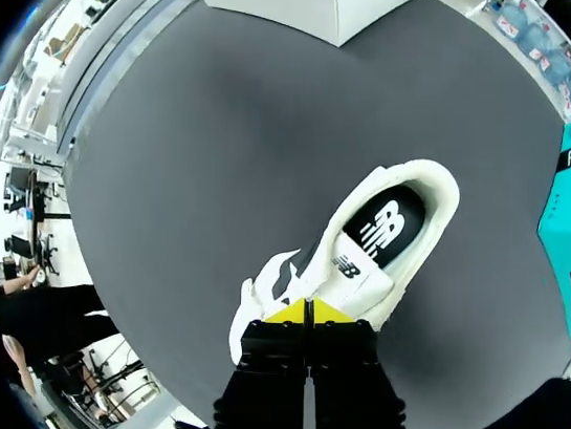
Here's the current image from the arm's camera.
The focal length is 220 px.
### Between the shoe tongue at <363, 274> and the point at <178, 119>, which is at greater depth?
the point at <178, 119>

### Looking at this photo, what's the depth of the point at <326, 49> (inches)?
~9.8 in

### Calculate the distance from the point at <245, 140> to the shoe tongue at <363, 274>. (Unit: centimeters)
~22.1 cm

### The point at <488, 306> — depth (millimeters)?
~184 mm

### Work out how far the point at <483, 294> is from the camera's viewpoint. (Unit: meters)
~0.189 m

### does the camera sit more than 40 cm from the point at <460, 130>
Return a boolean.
false

